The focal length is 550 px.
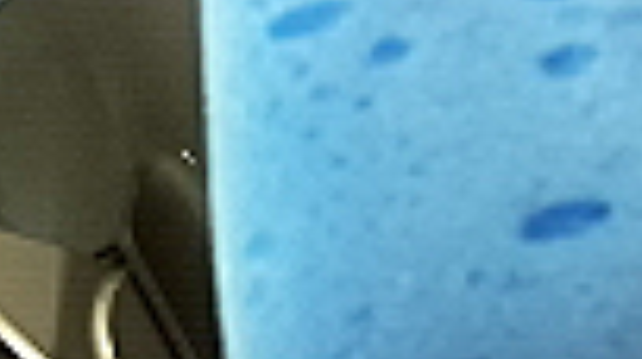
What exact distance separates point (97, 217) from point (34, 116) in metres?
0.108

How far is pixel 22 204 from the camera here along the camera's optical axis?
0.459m

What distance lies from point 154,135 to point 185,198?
0.168 ft

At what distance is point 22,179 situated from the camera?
1.505 feet

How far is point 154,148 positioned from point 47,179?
0.139 m

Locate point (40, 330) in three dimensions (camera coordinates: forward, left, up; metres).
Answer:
(0.284, 0.151, -0.082)

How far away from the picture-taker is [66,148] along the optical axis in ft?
1.433

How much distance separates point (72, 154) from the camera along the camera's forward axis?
1.424 feet

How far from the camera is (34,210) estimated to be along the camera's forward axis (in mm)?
454

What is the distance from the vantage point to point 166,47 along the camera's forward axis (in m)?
0.360

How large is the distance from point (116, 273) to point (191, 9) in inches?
6.77

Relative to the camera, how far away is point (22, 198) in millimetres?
459

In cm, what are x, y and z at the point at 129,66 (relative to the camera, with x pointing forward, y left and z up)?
(37.2, 13.0, 7.6)

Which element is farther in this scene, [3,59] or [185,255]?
[3,59]

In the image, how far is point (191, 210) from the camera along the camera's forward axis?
0.352 m
